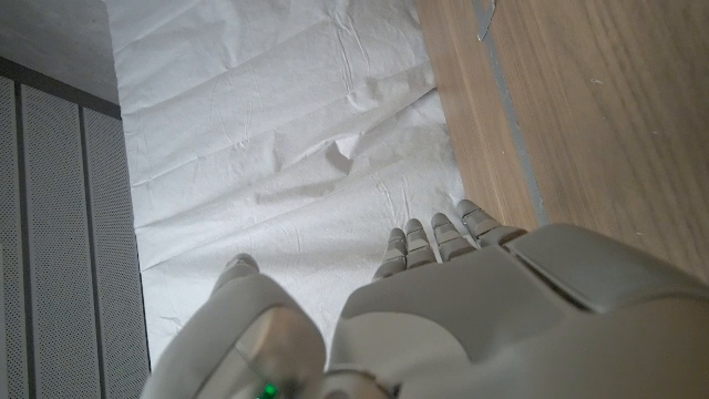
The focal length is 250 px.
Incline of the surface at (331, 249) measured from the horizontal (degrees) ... 85
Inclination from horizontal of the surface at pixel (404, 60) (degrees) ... 89
